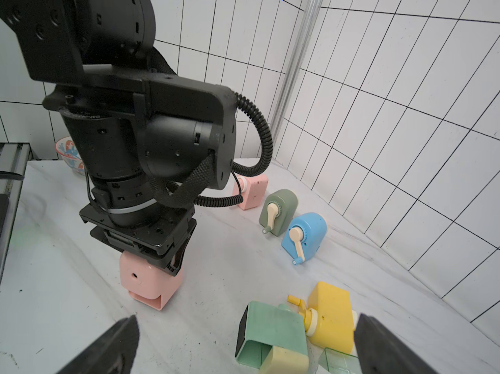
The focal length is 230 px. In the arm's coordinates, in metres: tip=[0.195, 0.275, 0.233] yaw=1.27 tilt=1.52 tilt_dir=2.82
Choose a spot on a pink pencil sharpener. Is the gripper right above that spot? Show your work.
Pink pencil sharpener: at (148, 283)
Where the gripper would land: below the image
Offset right in the image ≈ -0.079 m
Offset up in the image ≈ 0.124 m
Image right, in the arm's axes = (cos(yaw), sin(yaw)) = (cos(1.27), sin(1.27)) = (0.296, 0.955)
Image up, in the arm's axes = (-sin(yaw), cos(yaw)) = (-0.955, 0.296)
Move = offset right × image right + offset up × image up = -0.079 × (0.296, 0.955) + 0.124 × (-0.955, 0.296) = (-0.142, -0.039) m
New position = tip + move = (0.195, 0.275) + (-0.142, -0.039) = (0.053, 0.236) m
Length of the move = √((-0.142)² + (-0.039)²) = 0.147 m
Lined up (within 0.02 m)? 0.147 ≥ 0.02, so no
